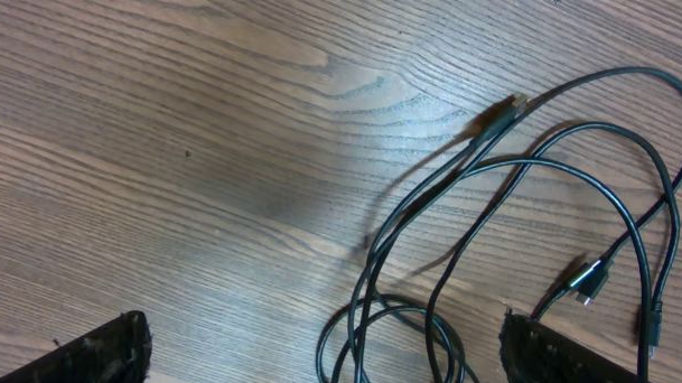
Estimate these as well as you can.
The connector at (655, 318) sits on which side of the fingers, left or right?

right

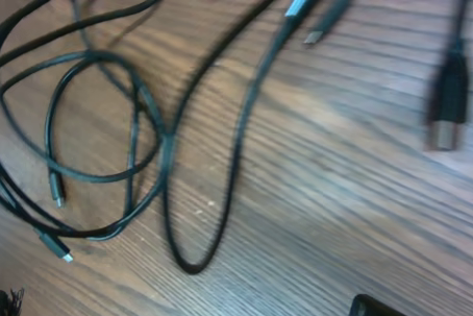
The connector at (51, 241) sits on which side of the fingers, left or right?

left

